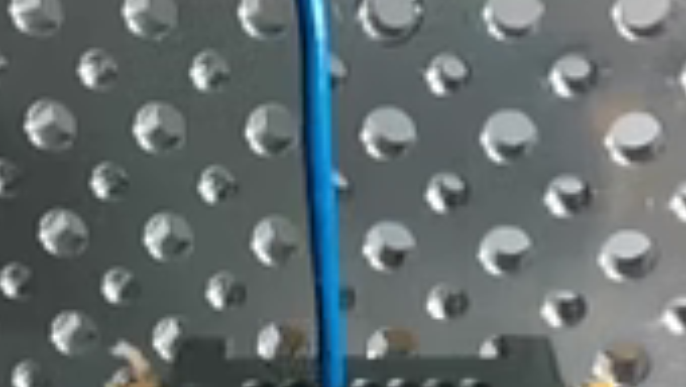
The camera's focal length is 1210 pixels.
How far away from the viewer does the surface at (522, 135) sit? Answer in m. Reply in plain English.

The surface at (522, 135) lies at roughly 0.199 metres from the camera.

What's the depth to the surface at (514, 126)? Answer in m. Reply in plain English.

Along the camera's viewing axis, the surface at (514, 126) is 0.199 metres out.

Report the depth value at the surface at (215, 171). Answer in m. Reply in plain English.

The range from the camera to the surface at (215, 171) is 0.212 metres.

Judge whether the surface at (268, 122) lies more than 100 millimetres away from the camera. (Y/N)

Y

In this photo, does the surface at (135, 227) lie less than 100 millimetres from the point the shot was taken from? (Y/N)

N

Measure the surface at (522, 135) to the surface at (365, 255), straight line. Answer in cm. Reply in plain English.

The actual distance between the surface at (522, 135) and the surface at (365, 255) is close to 3.5 centimetres.

